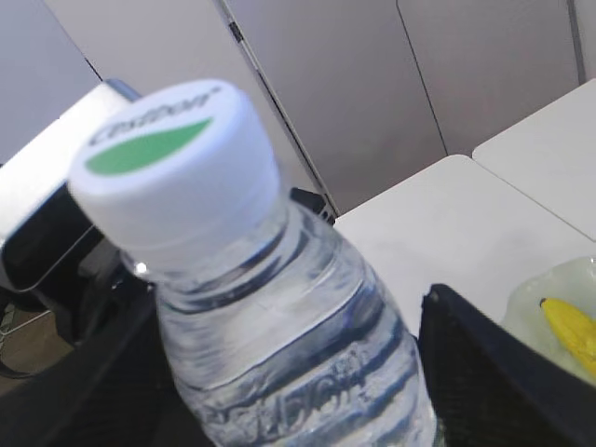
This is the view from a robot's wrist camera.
Query: Tap the banana at (x=574, y=328) on its side farthest from the white cap at (x=177, y=177). Does it scoot right or left as the camera sees it?
Result: left
Query: If you reflected this image in a mirror held along its side edge, would the reflection show the white cap at (x=177, y=177) to the left or right of the banana at (x=574, y=328)?
Result: right
Query: In pixel coordinates with the origin at the top-left and y increasing downward, which has the smaller y value: the white cap at (x=177, y=177) or the banana at (x=574, y=328)?
Result: the white cap
Query: Flicking between left and right images of a stereo camera here, which would appear to jump less: the banana at (x=574, y=328) or the white cap at (x=177, y=177)?
Result: the banana
